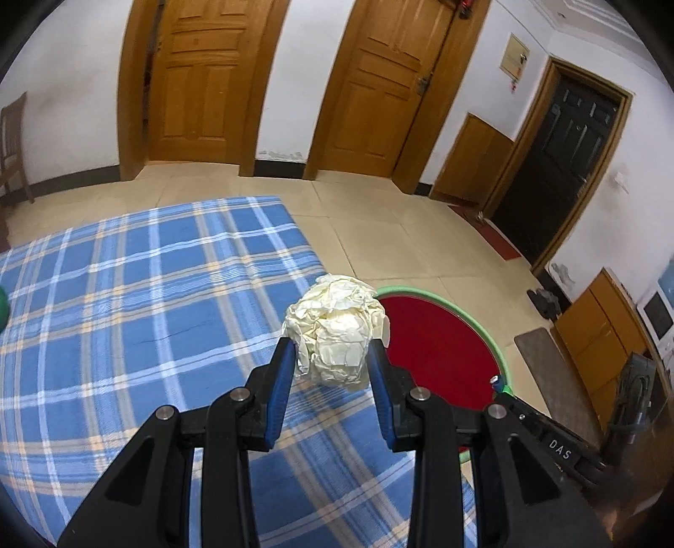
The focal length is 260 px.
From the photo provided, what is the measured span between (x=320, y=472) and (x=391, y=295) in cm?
24.3

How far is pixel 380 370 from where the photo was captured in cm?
9.3

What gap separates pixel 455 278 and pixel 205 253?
138.6 centimetres

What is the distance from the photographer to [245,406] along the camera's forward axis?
2.76 inches

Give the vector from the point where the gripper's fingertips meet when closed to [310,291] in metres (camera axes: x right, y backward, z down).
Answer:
(-0.012, -0.001, -0.029)

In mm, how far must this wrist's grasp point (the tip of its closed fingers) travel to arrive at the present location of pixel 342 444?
98

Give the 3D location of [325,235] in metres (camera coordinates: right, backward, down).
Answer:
(-0.042, -1.327, -0.230)

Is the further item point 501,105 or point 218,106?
point 501,105

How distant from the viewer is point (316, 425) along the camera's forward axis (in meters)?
0.17

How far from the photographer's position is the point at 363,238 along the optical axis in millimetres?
1394

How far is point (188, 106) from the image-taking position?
4.224ft

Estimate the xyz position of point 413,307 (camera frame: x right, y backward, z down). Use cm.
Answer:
(11.6, -36.3, 4.0)

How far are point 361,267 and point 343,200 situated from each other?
636 millimetres

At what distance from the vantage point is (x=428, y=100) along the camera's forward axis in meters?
1.62

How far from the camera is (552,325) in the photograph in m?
1.35

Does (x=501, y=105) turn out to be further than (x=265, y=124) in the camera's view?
Yes

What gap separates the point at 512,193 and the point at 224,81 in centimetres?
274.6

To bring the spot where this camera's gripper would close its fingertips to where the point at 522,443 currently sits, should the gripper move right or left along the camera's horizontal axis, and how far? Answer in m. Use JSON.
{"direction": "right", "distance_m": 0.054}

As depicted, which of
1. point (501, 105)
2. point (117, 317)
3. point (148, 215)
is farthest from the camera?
point (501, 105)

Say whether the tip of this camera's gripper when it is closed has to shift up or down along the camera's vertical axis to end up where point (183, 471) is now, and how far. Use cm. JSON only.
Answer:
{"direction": "down", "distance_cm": 2.2}

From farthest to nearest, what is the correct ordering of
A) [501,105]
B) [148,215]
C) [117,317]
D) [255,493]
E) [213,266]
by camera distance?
[501,105]
[148,215]
[213,266]
[117,317]
[255,493]

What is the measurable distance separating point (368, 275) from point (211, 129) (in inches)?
58.43

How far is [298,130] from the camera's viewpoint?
1463 mm

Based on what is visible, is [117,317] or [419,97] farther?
[419,97]

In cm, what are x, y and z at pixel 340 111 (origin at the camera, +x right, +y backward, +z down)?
(4.9, -161.3, -123.6)

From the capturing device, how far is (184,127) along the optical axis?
138.7 centimetres

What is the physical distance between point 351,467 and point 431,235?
1.70 metres
